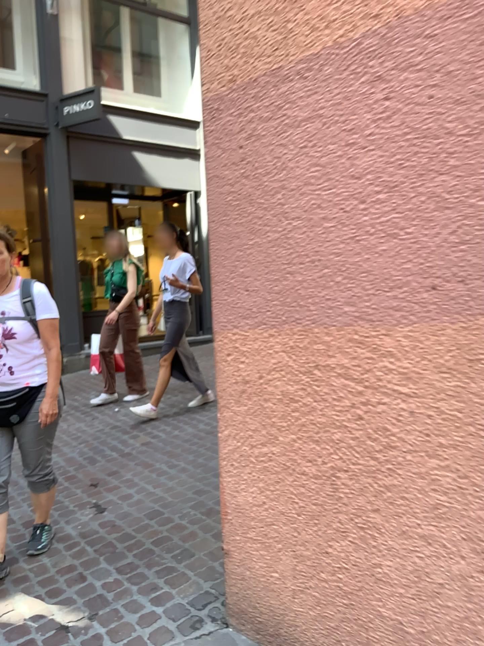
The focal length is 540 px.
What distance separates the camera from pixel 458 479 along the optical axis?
1.31m

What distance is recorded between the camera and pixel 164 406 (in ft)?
15.9

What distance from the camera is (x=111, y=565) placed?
7.84ft

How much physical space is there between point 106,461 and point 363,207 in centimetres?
287

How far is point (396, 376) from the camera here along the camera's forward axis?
1407mm

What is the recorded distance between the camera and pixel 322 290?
5.06ft

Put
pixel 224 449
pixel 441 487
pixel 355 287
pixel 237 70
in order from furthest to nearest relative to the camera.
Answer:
pixel 224 449 > pixel 237 70 > pixel 355 287 > pixel 441 487

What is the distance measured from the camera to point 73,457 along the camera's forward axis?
383 cm

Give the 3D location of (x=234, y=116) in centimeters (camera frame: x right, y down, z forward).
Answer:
(-3, -64, 170)

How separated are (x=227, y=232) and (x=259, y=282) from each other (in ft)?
0.70

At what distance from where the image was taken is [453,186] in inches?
49.6

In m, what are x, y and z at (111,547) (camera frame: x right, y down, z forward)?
(-0.62, 1.06, 2.54)

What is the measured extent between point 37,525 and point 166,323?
7.85 feet

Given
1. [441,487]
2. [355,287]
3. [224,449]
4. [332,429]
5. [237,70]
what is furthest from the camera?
[224,449]

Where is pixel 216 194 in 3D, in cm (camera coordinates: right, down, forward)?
(-9, -42, 178)

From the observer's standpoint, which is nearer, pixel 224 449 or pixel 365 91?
pixel 365 91

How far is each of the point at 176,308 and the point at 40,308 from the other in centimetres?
238

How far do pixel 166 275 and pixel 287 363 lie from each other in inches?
129

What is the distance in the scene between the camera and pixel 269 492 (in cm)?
175

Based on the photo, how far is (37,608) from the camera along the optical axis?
2.13 metres

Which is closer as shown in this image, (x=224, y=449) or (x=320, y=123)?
(x=320, y=123)

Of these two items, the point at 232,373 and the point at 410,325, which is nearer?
the point at 410,325

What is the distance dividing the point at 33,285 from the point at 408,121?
1800 millimetres
